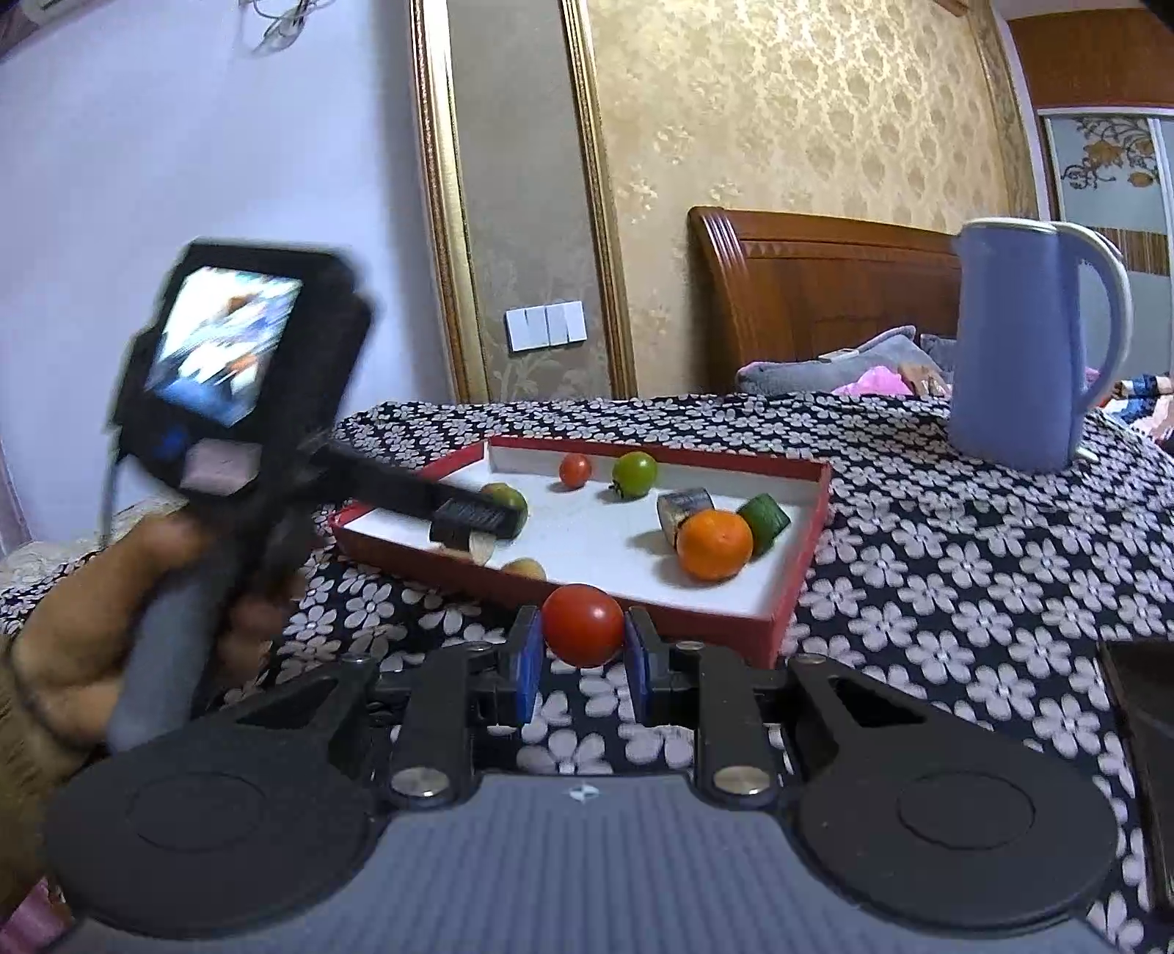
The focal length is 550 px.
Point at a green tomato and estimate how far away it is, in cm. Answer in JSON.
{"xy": [633, 475], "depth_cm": 41.9}
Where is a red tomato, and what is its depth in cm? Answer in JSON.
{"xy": [580, 617], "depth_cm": 13.3}
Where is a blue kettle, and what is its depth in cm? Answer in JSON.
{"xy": [1021, 398], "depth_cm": 37.4}
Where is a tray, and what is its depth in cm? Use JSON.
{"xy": [593, 538], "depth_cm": 37.9}
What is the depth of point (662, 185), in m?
1.218
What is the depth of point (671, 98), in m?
1.155
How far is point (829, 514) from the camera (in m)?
0.357
